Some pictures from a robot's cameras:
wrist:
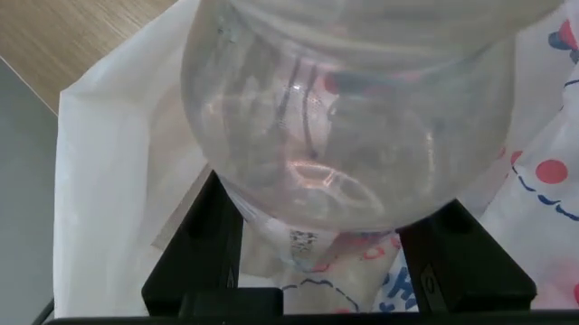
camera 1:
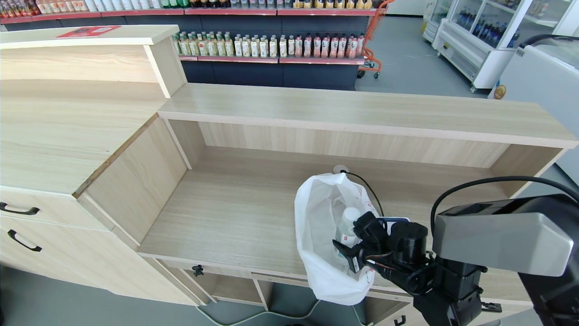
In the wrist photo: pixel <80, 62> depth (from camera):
25.6 centimeters
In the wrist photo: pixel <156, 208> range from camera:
20.5 centimeters
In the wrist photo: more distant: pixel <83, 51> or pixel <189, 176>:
pixel <83, 51>
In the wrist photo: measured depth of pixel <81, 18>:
27.2 centimeters
